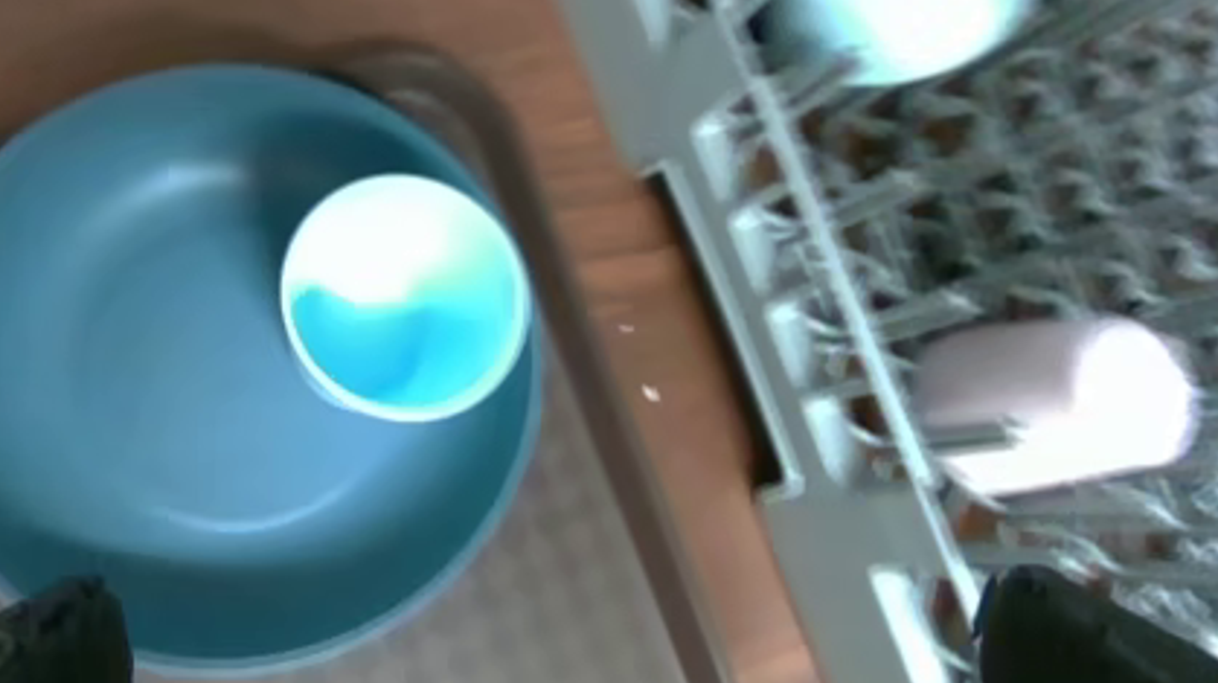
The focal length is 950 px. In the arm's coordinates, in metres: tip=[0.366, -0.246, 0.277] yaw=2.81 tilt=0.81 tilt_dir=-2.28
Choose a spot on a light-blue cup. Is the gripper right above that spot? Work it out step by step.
Light-blue cup: at (408, 303)
Spot straight below the gripper: (272, 572)
Offset right in the image ≈ 0.036 m
Offset up in the image ≈ 0.095 m
Image right, in the arm's axes = (cos(yaw), sin(yaw)) = (cos(2.81), sin(2.81)) = (-0.946, 0.326)
Image up, in the arm's axes = (-sin(yaw), cos(yaw)) = (-0.326, -0.946)
Move = offset right × image right + offset up × image up = 0.036 × (-0.946, 0.326) + 0.095 × (-0.326, -0.946) = (-0.065, -0.078) m
Goal = tip + move = (0.366, -0.246) + (-0.065, -0.078) = (0.301, -0.324) m
Distance to move = √((-0.065)² + (-0.078)²) = 0.102 m
Lined up (within 0.02 m)? 0.102 ≥ 0.02, so no
